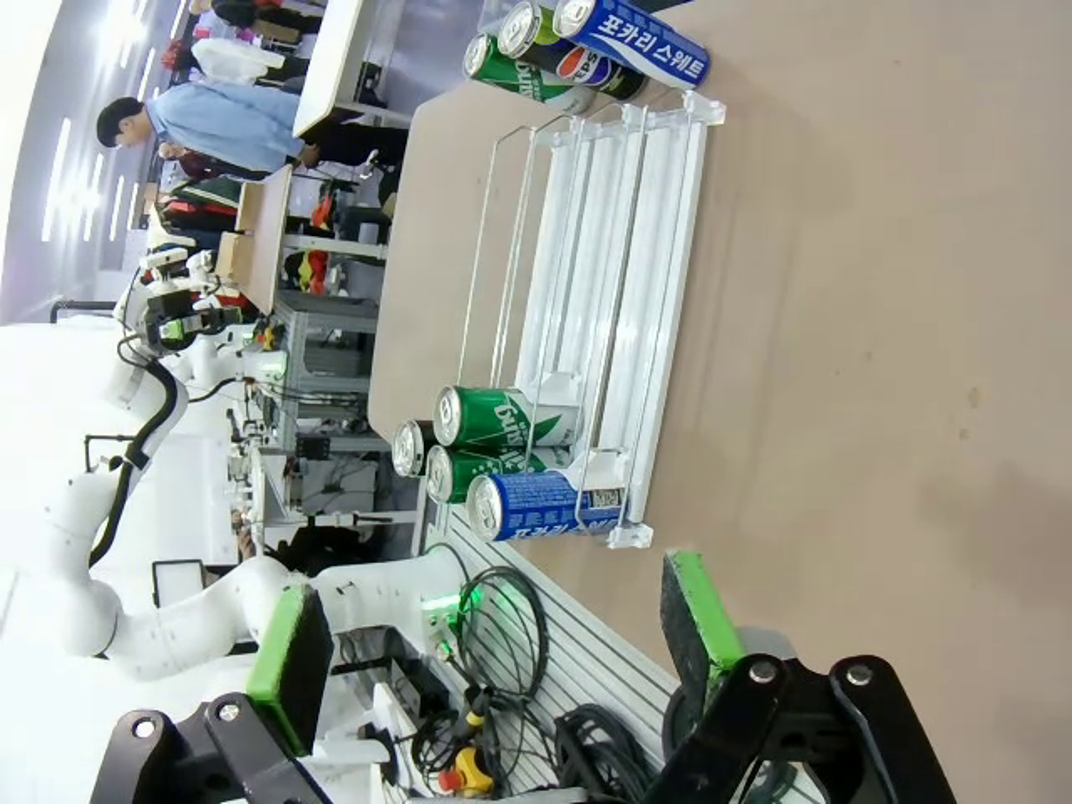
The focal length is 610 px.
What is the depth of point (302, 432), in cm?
276.4
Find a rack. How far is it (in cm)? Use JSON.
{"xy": [605, 216], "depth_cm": 56.0}
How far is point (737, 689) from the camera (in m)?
0.093
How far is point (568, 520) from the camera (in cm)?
47.8
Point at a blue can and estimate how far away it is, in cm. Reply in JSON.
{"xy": [511, 506], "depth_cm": 45.0}
